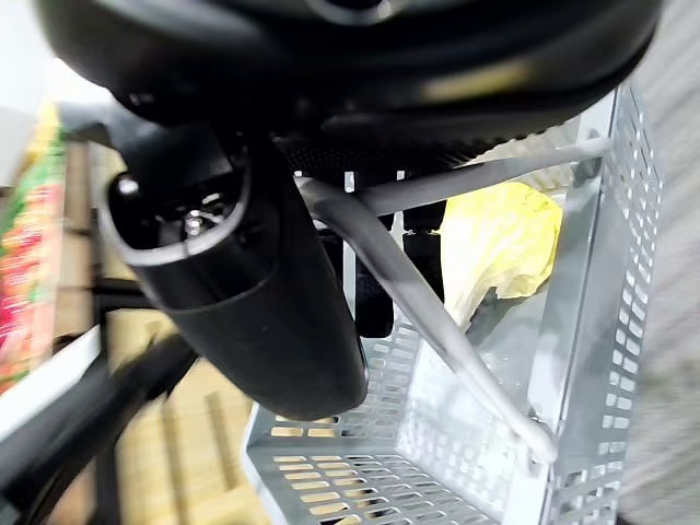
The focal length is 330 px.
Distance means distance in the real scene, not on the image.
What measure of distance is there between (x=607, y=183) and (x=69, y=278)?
0.928 m

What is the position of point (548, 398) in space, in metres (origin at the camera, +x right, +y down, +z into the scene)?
(0.084, 0.054, 0.139)

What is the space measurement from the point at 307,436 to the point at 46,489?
0.549ft

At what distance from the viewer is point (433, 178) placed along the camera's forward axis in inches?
3.77

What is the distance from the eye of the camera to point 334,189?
78mm

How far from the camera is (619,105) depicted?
16.9cm

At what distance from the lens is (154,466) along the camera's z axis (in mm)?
557

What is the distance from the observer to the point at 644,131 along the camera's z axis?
195mm

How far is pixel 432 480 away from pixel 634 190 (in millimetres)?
281

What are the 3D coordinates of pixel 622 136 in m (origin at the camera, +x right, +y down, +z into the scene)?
(0.144, -0.071, 0.173)

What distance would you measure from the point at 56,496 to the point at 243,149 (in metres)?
0.219

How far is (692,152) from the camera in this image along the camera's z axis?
20.31 inches

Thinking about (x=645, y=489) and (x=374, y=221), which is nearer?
(x=374, y=221)

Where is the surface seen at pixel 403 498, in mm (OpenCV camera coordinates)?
(43, 181, 262)

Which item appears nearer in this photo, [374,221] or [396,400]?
[374,221]

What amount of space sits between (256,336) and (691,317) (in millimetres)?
692

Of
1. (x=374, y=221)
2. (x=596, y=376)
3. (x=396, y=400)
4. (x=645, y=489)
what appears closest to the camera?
(x=374, y=221)

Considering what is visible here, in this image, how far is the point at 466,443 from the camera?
326 millimetres

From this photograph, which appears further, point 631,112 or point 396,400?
point 396,400

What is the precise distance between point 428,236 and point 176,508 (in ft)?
2.139

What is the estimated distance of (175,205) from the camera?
0.174 feet

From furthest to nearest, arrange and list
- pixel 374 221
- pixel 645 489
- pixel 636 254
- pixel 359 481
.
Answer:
pixel 645 489, pixel 359 481, pixel 636 254, pixel 374 221

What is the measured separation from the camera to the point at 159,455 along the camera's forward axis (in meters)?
0.574
